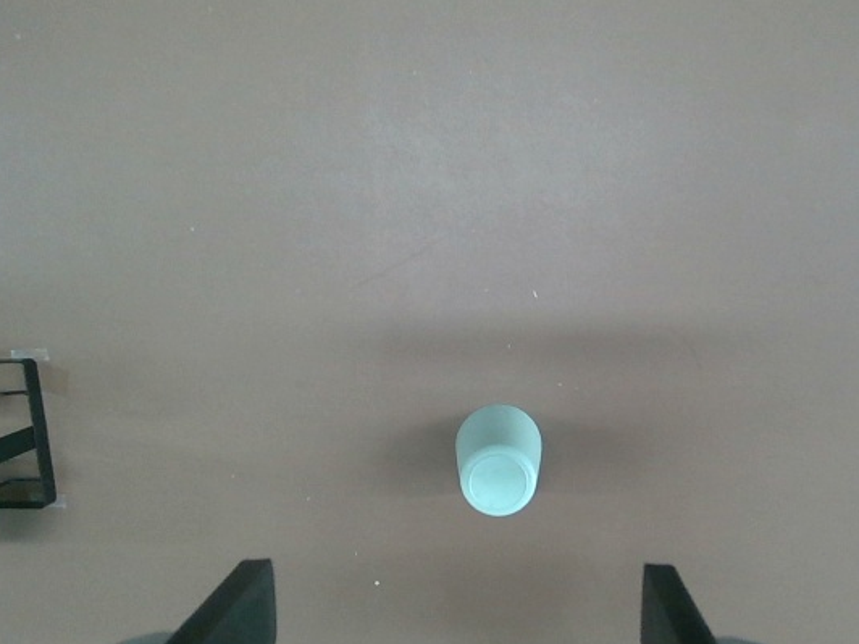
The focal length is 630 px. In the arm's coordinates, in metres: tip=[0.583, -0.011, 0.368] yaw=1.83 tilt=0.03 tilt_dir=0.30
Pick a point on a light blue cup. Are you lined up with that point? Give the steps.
Light blue cup: at (499, 438)
Going straight down, the gripper lands at: (488, 356)
Offset right in the image ≈ 0.009 m
Offset up in the image ≈ -0.052 m
Image right, in the arm's axes = (cos(yaw), sin(yaw)) = (cos(1.83), sin(1.83)) = (-0.256, 0.967)
Image up, in the arm's axes = (-sin(yaw), cos(yaw)) = (-0.967, -0.256)
Move = offset right · image right + offset up · image up = 0.009 · (-0.256, 0.967) + (-0.052) · (-0.967, -0.256) = (0.048, 0.022) m
Goal = tip + move = (0.583, -0.011) + (0.048, 0.022) = (0.631, 0.011) m
Distance to move = √(0.048² + 0.022²) = 0.053 m
Lined up (within 0.02 m)? 0.053 ≥ 0.02, so no
